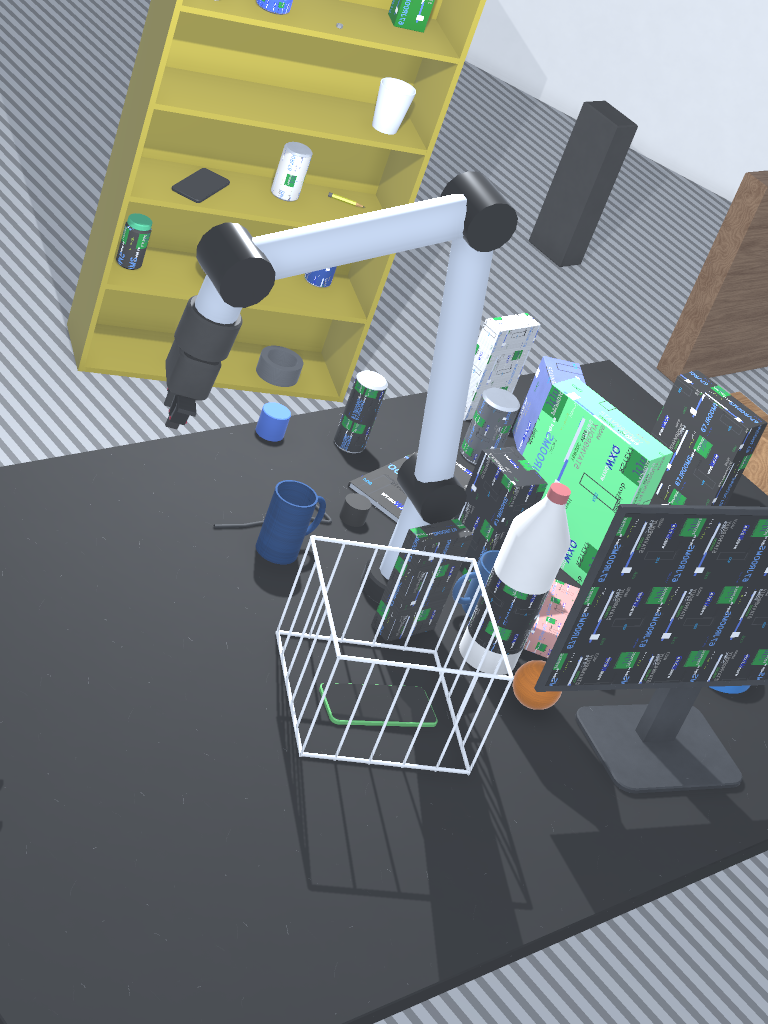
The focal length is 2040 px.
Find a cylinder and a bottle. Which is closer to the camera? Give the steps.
Cylinder: at (273, 421), depth ~ 326.4 cm
Bottle: at (520, 581), depth ~ 287.7 cm
Depths: 287.7 < 326.4
Closer: bottle
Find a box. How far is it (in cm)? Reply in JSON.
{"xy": [420, 579], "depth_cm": 290.5}
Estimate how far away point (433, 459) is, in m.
2.89
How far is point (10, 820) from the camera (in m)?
2.45
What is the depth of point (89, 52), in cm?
609.6
